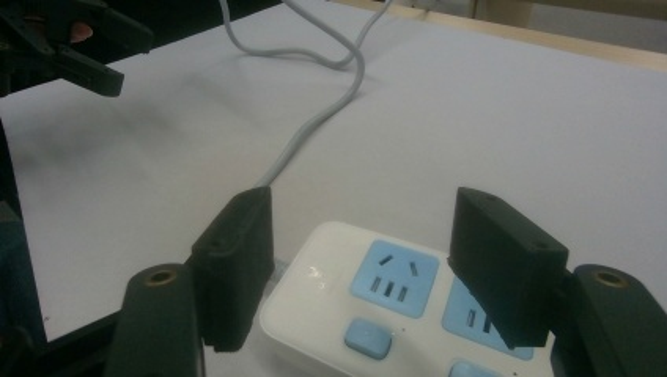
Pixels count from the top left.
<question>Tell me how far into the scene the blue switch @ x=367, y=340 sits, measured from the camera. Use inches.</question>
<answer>5.3 in</answer>
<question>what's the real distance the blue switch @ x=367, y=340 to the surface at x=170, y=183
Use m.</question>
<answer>0.212 m</answer>
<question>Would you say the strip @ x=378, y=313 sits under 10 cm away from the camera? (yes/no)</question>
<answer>no</answer>
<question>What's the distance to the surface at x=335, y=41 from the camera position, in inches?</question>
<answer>18.2 in</answer>
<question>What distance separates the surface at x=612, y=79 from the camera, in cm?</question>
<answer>32.0 cm</answer>
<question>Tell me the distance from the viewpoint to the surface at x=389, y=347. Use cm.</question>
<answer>13.3 cm</answer>
